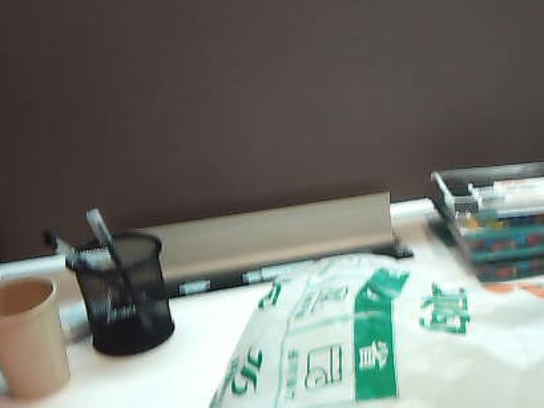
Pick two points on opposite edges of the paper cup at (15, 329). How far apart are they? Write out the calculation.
Physical size ~ 11.1 cm
Edges: (7, 280), (27, 398)
Size in pixels = sqrt((27 - 7)**2 + (398 - 280)**2) = 120 px
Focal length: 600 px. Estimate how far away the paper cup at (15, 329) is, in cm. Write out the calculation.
Distance from the camera = focal length * physical size / size in pixels = 600 * 11.1 / 120 = 55.5 cm
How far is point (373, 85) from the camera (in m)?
0.79
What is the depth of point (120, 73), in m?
0.70
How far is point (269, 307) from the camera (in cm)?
37.5
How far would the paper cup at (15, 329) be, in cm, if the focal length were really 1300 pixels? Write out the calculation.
Distance from the camera = focal length * physical size / size in pixels = 1300 * 11.1 / 120 = 120.2 cm
